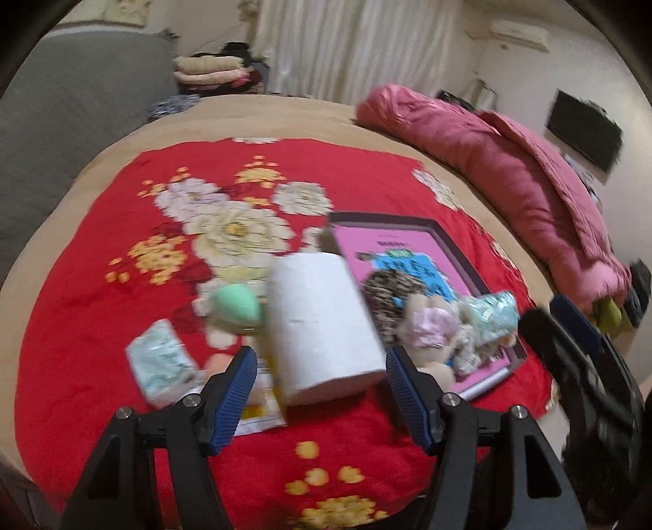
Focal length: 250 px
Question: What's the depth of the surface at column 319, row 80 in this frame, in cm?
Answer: 200.8 centimetres

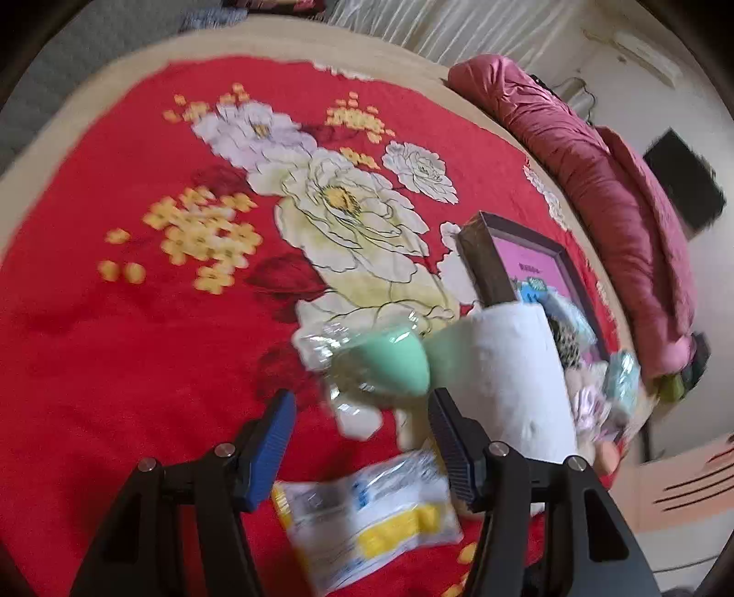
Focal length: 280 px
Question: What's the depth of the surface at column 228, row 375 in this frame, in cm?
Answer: 14.3 centimetres

